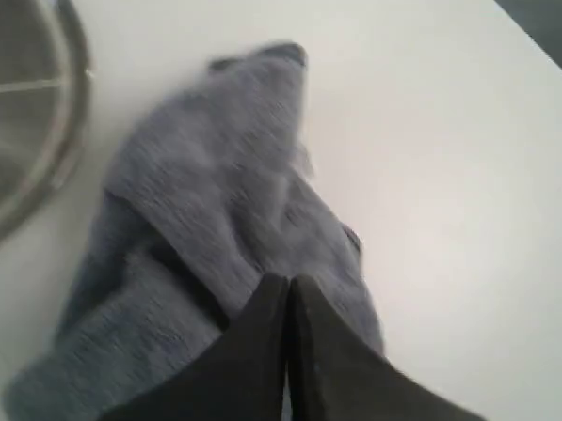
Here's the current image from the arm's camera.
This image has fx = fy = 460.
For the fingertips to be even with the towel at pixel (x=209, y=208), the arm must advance 10 centimetres.
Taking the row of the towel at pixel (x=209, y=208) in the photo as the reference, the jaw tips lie below it.
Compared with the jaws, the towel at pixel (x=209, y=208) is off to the left.
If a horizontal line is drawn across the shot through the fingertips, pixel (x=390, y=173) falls above it.
